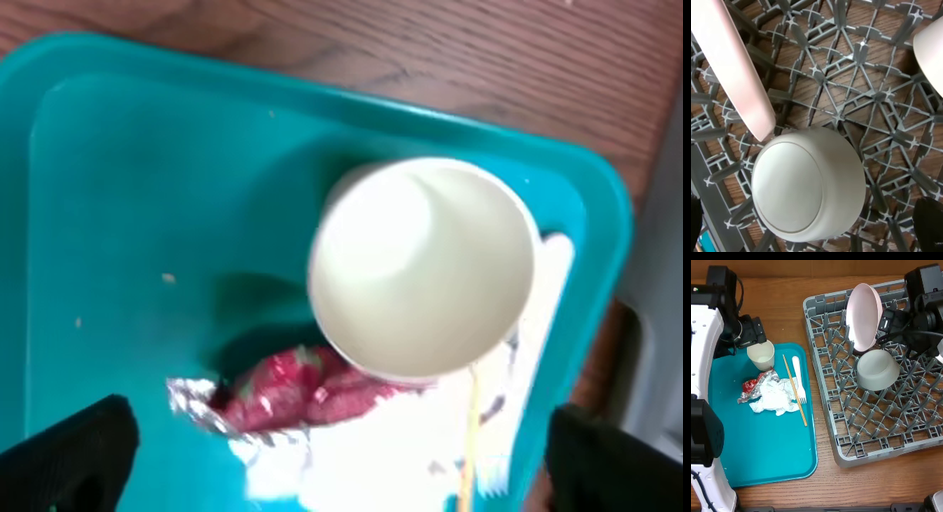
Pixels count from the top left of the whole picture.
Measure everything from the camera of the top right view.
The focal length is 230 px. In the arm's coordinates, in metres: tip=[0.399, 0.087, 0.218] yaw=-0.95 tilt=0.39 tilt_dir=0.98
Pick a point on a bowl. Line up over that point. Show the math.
Bowl: pixel (808, 183)
Spot straight below the gripper: (824, 159)
Offset right in the picture ≈ -0.012 m
Offset up in the picture ≈ -0.021 m
Picture right, in the arm's axes = (cos(yaw), sin(yaw)) = (cos(-0.95), sin(-0.95)) = (0.582, -0.813)
Picture up, in the arm's axes = (-sin(yaw), cos(yaw)) = (0.813, 0.582)
Move = offset right * picture right + offset up * picture up = -0.012 * (0.582, -0.813) + (-0.021) * (0.813, 0.582) = (-0.024, -0.002) m
Goal = tip + move = (0.399, 0.087) + (-0.024, -0.002) = (0.375, 0.085) m
Length of the move = sqrt((-0.024)^2 + (-0.002)^2) = 0.024 m
Lined up to begin with (within 0.02 m)? 0.024 >= 0.02, so no
